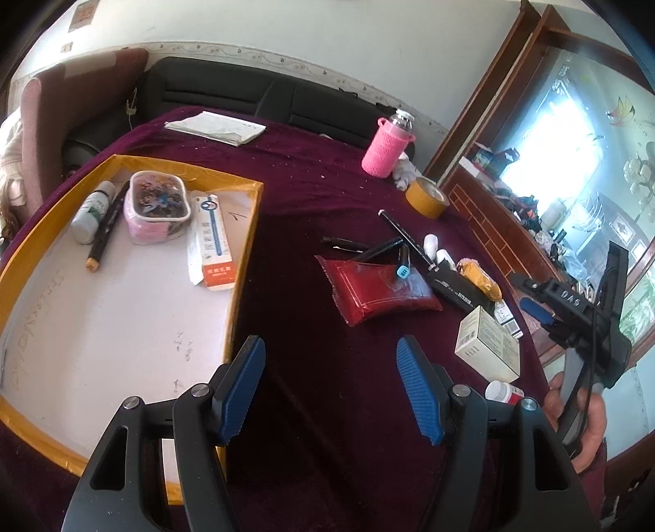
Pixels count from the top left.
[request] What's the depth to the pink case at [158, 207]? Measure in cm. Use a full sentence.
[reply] The depth of the pink case at [158, 207] is 20.0 cm.
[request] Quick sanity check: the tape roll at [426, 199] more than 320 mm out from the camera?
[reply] yes
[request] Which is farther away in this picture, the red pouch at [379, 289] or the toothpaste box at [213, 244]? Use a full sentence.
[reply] Looking at the red pouch at [379, 289] and the toothpaste box at [213, 244], the one further back is the red pouch.
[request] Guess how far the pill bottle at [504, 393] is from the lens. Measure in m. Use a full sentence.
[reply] From the lens, the pill bottle at [504, 393] is about 0.229 m away.
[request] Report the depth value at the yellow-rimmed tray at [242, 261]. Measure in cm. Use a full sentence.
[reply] The camera is separated from the yellow-rimmed tray at [242, 261] by 19.0 cm.
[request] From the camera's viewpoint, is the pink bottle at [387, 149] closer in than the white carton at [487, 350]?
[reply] no
